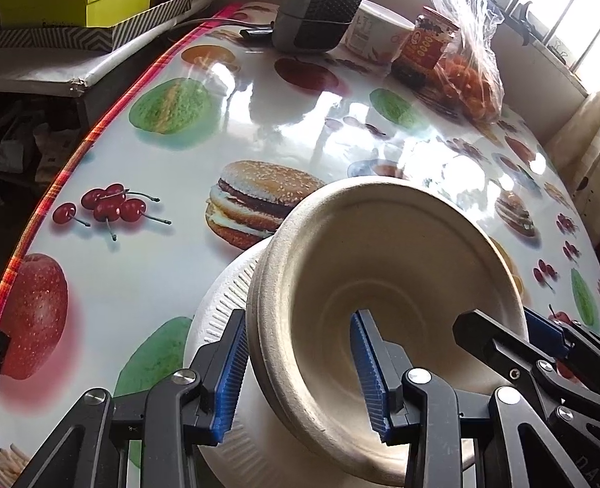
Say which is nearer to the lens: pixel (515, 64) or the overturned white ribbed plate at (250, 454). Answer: overturned white ribbed plate at (250, 454)
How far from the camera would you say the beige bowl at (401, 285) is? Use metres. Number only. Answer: 0.154
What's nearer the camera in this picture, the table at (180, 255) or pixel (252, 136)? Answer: table at (180, 255)
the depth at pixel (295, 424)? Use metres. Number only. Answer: 0.078
